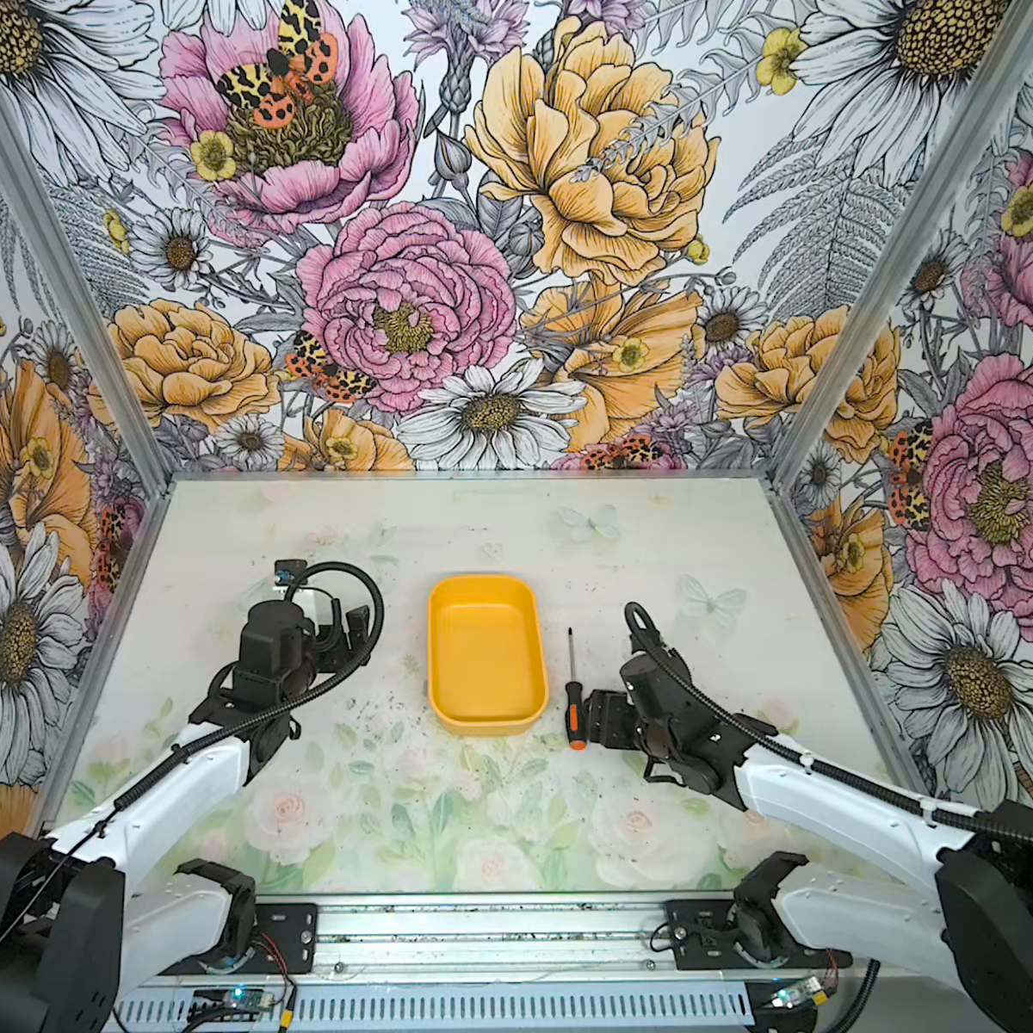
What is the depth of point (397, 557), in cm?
112.7
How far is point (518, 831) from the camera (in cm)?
83.3
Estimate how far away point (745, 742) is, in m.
0.619
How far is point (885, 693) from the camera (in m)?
0.997
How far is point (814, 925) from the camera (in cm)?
61.0
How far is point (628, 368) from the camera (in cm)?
110.4
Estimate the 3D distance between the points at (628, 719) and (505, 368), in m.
0.606
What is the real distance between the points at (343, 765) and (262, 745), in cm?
28.4
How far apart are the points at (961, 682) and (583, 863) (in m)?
0.551
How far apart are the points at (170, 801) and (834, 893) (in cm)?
58.8
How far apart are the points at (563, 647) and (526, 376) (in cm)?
45.7
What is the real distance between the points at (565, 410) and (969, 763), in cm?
76.9
